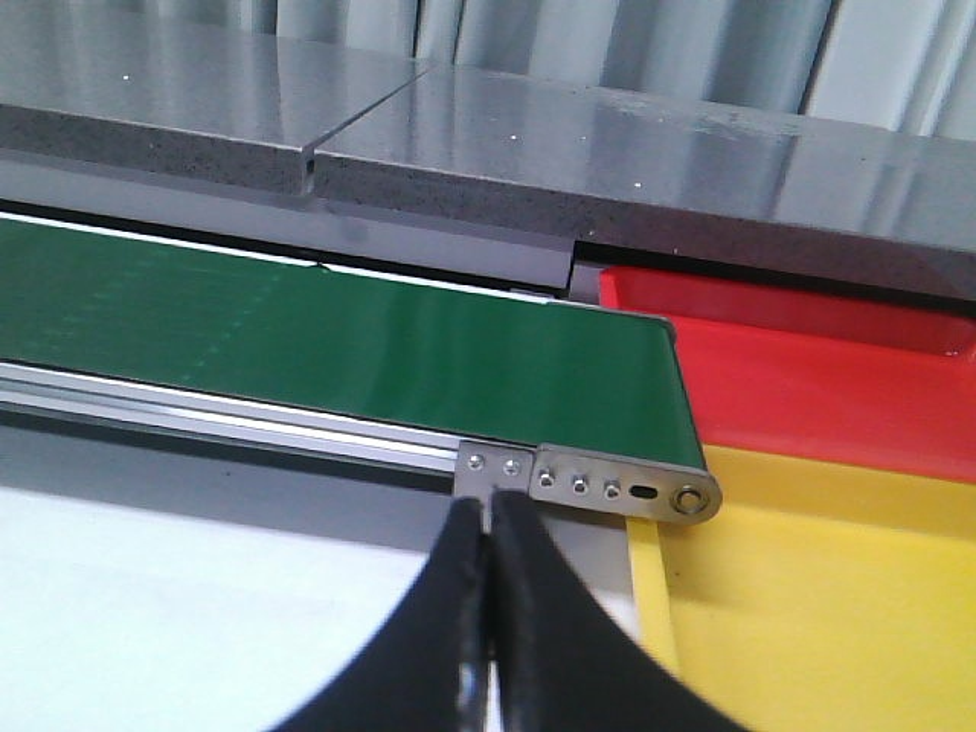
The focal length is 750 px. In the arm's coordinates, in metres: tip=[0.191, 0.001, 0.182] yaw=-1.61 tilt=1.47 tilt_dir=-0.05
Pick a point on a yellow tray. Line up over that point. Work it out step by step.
Yellow tray: pixel (815, 609)
Going straight down, the gripper lands: below the picture
Gap right in the picture ≈ 0.166 m
Gap up in the picture ≈ 0.171 m
Picture right, in the arm's axes = (cos(yaw), sin(yaw)) = (cos(-1.61), sin(-1.61)) = (-0.039, -0.999)
Picture up, in the arm's axes = (-sin(yaw), cos(yaw)) = (0.999, -0.039)
Move = gap right × picture right + gap up × picture up = 0.166 × (-0.039, -0.999) + 0.171 × (0.999, -0.039) = (0.164, -0.173) m
Target = tip + move = (0.191, 0.001) + (0.164, -0.173) = (0.355, -0.172) m
Length of the move = √(0.164² + (-0.173)²) = 0.238 m
Lined up already (within 0.02 m)? 0.238 ≥ 0.02, so no
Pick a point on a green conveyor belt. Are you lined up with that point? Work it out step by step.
Green conveyor belt: pixel (443, 359)
Going straight down, the gripper lands: below the picture
Gap right in the picture ≈ -0.015 m
Gap up in the picture ≈ 0.249 m
Picture right, in the arm's axes = (cos(yaw), sin(yaw)) = (cos(-1.61), sin(-1.61)) = (-0.039, -0.999)
Picture up, in the arm's axes = (-sin(yaw), cos(yaw)) = (0.999, -0.039)
Move = gap right × picture right + gap up × picture up = -0.015 × (-0.039, -0.999) + 0.249 × (0.999, -0.039) = (0.249, 0.005) m
Target = tip + move = (0.191, 0.001) + (0.249, 0.005) = (0.440, 0.006) m
Length of the move = √(0.249² + 0.005²) = 0.249 m
Lined up (within 0.02 m)? 0.249 ≥ 0.02, so no
